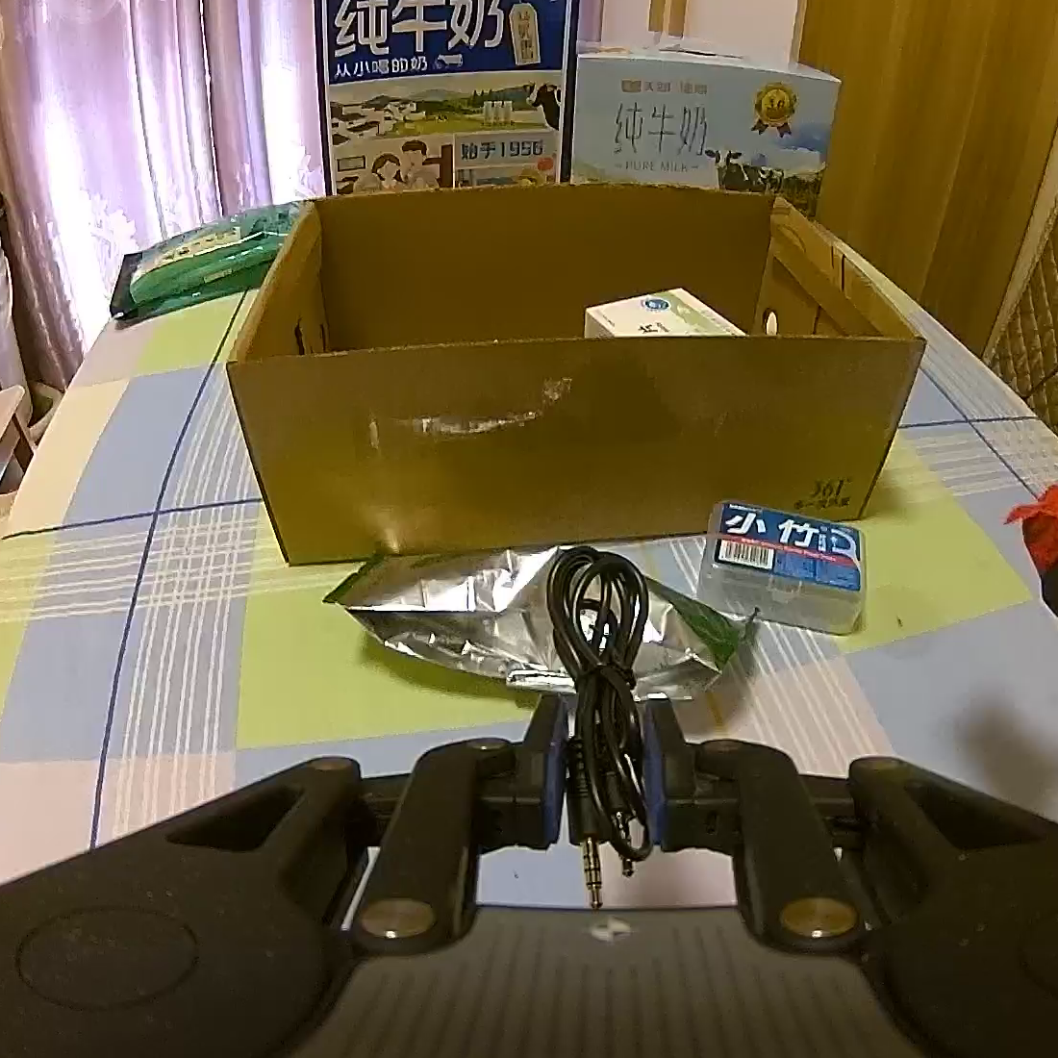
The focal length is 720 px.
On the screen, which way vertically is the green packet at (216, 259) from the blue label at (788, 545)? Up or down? up
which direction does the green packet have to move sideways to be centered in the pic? right
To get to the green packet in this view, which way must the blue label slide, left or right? left
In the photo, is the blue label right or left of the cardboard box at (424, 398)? right
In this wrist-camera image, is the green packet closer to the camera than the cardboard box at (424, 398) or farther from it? farther
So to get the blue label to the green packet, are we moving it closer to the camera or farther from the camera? farther
